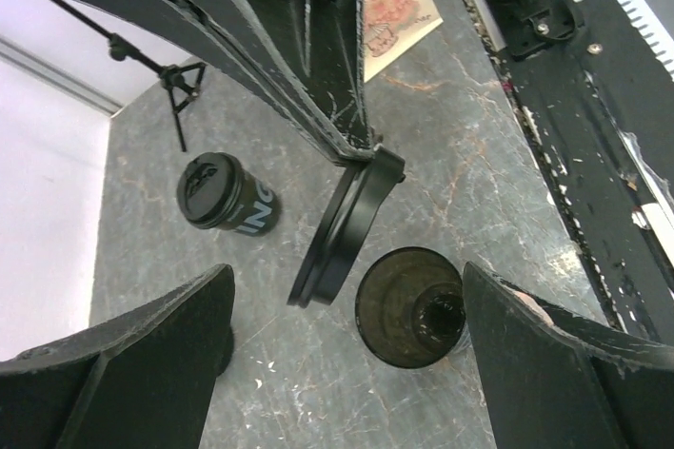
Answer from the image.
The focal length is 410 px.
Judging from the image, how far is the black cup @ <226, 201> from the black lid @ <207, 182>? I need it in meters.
0.037 m.
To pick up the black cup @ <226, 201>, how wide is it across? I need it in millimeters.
81 mm.
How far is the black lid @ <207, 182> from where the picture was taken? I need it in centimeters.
45.1 cm.
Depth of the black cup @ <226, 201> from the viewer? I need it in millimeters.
435 mm.
